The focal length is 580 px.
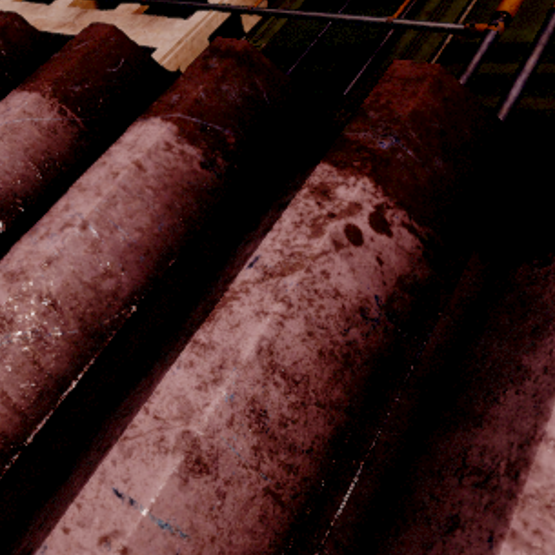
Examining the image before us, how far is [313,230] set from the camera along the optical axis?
1.07 m

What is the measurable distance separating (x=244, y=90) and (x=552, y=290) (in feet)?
2.79

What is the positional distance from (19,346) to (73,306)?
0.43 ft

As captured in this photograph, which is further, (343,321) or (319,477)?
(343,321)

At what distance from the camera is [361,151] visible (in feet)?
3.84

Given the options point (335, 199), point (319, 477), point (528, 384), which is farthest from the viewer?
point (335, 199)

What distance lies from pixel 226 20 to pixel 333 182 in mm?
24838

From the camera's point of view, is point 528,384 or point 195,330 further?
point 195,330

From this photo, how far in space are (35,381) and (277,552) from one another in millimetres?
542

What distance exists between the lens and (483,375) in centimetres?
96

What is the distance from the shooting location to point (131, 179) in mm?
1267

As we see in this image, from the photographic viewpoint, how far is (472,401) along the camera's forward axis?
3.08ft

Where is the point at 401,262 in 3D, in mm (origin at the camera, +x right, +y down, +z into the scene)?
(217, -32, 1120)

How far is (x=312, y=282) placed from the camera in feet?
3.36

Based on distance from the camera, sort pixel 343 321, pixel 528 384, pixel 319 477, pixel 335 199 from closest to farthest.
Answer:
pixel 528 384, pixel 319 477, pixel 343 321, pixel 335 199

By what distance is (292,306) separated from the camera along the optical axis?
1.00 m

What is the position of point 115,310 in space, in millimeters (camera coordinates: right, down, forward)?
(-345, 66, 1190)

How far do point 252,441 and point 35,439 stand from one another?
45 centimetres

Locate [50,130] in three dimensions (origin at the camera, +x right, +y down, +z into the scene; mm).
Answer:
(-646, -418, 1540)

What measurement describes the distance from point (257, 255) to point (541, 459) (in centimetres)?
51

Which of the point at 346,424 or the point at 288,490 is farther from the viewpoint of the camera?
the point at 346,424

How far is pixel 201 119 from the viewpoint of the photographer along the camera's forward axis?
4.53 ft

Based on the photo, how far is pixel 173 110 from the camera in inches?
54.0
